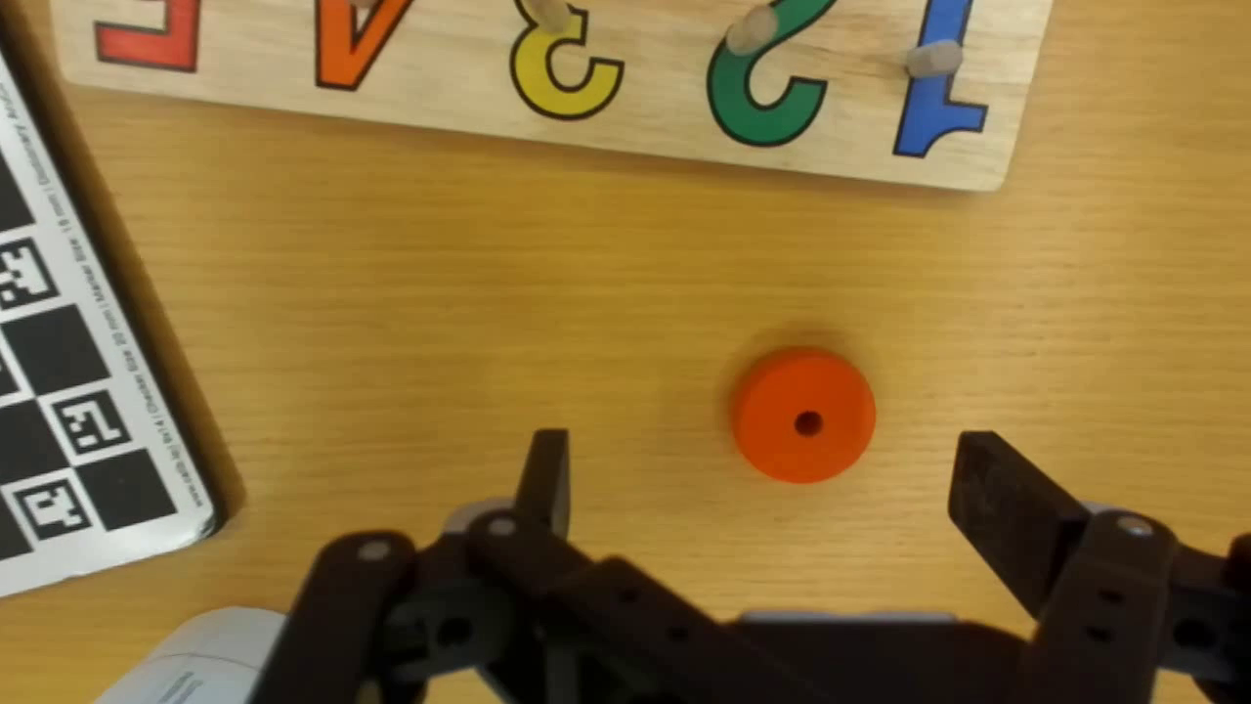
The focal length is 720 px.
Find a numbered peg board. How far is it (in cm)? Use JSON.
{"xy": [631, 84], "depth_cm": 15.9}
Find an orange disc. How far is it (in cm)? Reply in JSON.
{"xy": [805, 412], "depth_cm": 19.0}
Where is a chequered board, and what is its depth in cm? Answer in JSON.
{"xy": [106, 505], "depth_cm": 19.1}
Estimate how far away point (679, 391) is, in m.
0.19
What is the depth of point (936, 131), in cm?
16.3
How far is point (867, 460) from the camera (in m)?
0.20
